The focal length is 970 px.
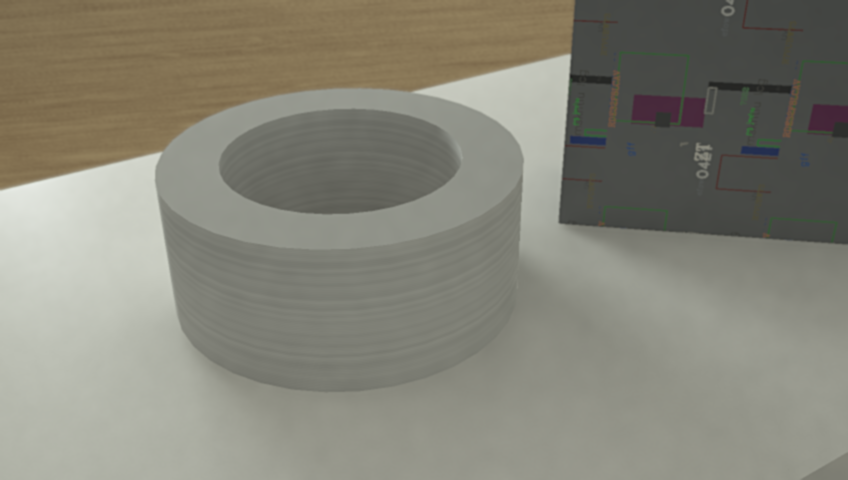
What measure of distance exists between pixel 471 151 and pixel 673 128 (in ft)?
0.257

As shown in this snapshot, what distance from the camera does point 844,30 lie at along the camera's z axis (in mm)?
311

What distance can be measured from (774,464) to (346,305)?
0.395ft

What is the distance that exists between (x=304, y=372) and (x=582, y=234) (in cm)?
12.9

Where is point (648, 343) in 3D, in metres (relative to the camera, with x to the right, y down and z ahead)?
(0.069, 0.032, 0.299)

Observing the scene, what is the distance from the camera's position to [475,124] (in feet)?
1.065

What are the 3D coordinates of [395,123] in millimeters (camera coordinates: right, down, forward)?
(-10, -40, 336)

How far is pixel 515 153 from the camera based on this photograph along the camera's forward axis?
1.001ft

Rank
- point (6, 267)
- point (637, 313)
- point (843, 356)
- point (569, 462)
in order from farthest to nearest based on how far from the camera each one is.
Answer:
1. point (6, 267)
2. point (637, 313)
3. point (843, 356)
4. point (569, 462)

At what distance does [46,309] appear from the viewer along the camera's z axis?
12.47 inches

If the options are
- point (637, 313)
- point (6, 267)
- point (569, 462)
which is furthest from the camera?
point (6, 267)

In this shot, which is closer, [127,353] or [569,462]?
[569,462]

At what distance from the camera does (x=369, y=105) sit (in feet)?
1.114

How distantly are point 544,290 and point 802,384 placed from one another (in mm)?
86

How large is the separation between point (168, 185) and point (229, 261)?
39 millimetres

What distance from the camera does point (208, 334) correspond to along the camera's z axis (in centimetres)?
28.7

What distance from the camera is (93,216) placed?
14.59 inches

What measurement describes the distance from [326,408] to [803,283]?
168 mm

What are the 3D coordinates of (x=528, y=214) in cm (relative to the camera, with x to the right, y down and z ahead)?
(4.0, -1.0, 37.0)

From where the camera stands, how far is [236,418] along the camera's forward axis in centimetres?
27.0

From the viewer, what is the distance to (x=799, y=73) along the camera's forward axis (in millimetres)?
320

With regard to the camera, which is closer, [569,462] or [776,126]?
[569,462]
